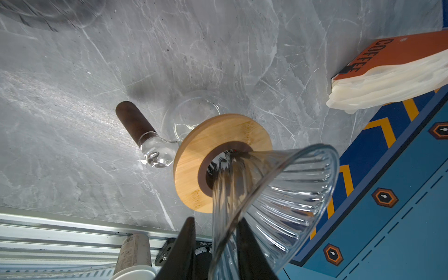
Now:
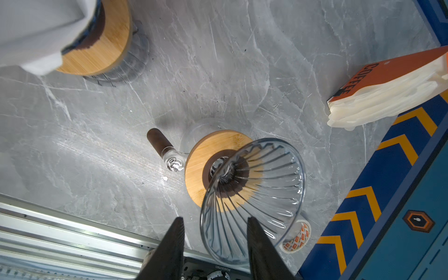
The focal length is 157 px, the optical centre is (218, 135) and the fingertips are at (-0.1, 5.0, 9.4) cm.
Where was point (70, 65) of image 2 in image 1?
out of view
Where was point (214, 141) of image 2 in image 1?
[216, 131]
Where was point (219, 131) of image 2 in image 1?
[224, 117]
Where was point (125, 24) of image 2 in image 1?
out of view
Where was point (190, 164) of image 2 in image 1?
[183, 161]
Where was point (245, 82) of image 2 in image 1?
[248, 45]
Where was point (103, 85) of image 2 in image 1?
[34, 26]
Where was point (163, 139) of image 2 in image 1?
[141, 120]
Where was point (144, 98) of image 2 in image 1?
[109, 55]
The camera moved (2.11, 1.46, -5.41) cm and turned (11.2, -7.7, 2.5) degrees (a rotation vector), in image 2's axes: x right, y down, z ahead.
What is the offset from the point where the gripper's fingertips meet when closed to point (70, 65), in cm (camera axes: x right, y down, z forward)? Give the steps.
In image 1: out of view, so can't triangulate
Estimated depth ≈ 14.4 cm
Right of the camera ≈ -13.6 cm
Down from the camera ≈ -6.0 cm
Offset = (right, down, depth) - fingertips = (-13.6, -6.0, 14.4) - (-0.1, 5.0, 9.4) = (-13.5, -11.0, 5.0) cm
If I closed now, would that point be between the fingertips? no
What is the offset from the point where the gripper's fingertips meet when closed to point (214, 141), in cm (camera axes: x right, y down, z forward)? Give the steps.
In image 1: (216, 131)
Lens distortion: small
With the camera's turn undone = (216, 131) rotated by (-11.2, 7.7, -2.5) degrees = (238, 162)
Parallax in x = 238 - 214 = 24 px
Pixels from centre = 238 - 218 = 20 px
Depth = (focal length × move right - pixels from centre × move ahead) / parallax = (157 × 2.11 - 20 × (-5.41)) / 24 = (331.27 - (-108.2)) / 24 = 439.47 / 24 = 18.3 cm
Right of the camera = (x - centre x) × depth / focal length = (214 - 218) × 18.3 / 157 = -0.5 cm
Down from the camera = (y - centre y) × depth / focal length = (141 - 135) × 18.3 / 157 = 0.7 cm
Offset = (right, down, depth) - fingertips = (-0.5, 0.7, 18.3) - (-0.1, 5.0, 9.4) = (-0.4, -4.3, 8.9) cm
If I closed now, would that point be between the fingertips? no
